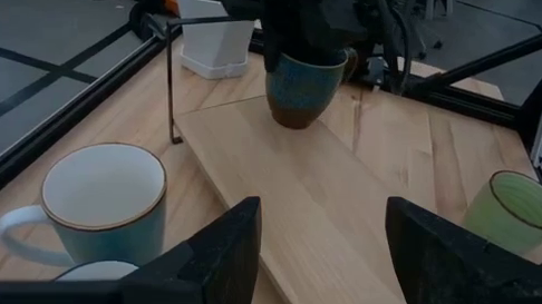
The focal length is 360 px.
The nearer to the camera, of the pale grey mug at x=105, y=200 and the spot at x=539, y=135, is the pale grey mug at x=105, y=200.
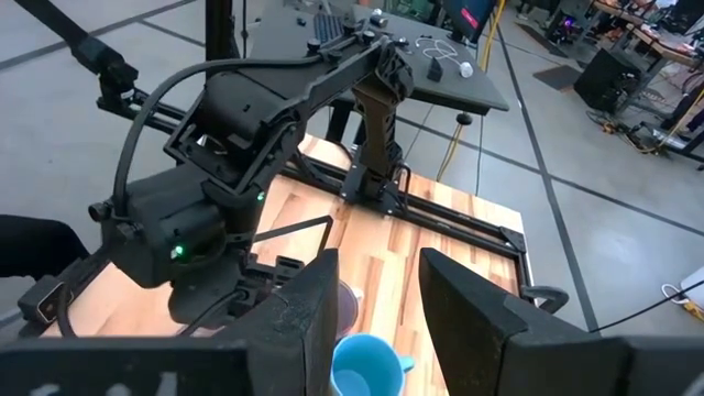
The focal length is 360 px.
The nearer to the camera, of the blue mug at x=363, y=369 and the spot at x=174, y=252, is the spot at x=174, y=252.
